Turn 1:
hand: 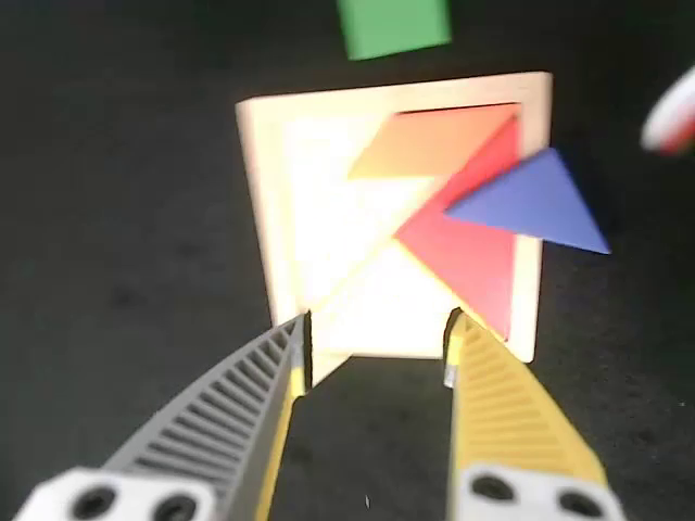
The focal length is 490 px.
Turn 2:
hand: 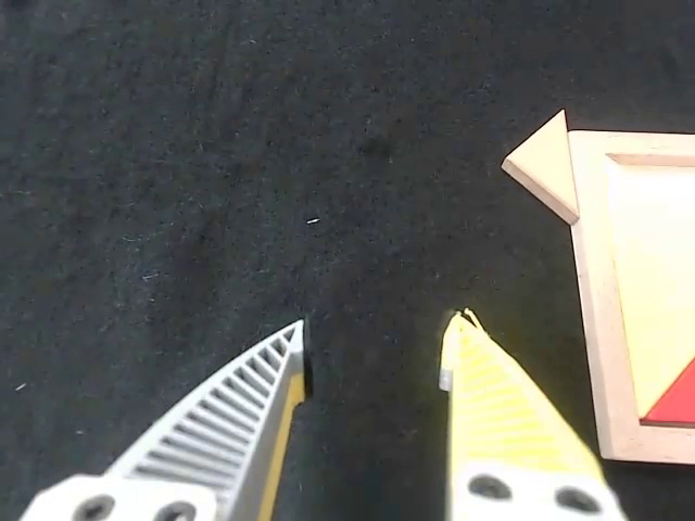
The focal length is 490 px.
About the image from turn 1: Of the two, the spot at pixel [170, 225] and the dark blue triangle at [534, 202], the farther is the spot at pixel [170, 225].
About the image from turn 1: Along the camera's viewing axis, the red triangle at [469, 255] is 221 mm out.
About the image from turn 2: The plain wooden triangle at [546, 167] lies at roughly 190 mm from the camera.
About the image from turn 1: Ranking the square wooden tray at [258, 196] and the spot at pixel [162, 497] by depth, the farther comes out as the square wooden tray at [258, 196].
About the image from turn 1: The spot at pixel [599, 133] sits 195 mm from the camera.
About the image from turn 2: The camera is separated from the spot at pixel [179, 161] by 199 mm.
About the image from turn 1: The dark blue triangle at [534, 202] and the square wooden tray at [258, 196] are 125 mm apart.
